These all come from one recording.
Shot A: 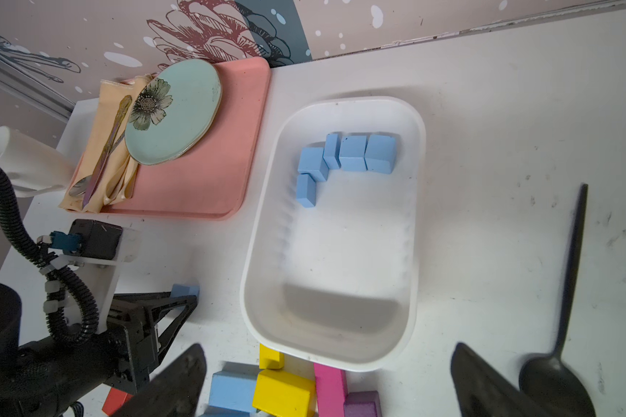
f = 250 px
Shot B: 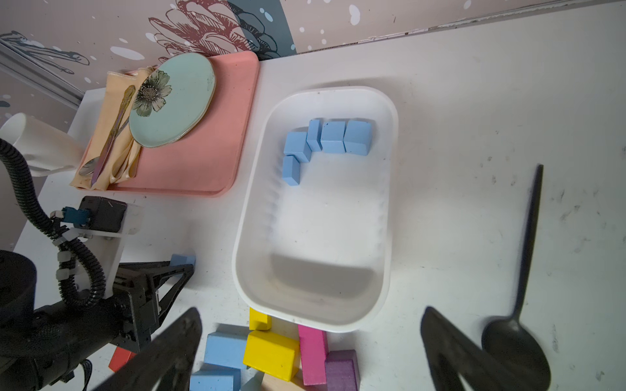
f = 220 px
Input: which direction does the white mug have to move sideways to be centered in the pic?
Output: Right.
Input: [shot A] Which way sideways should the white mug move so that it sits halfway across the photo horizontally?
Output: Right.
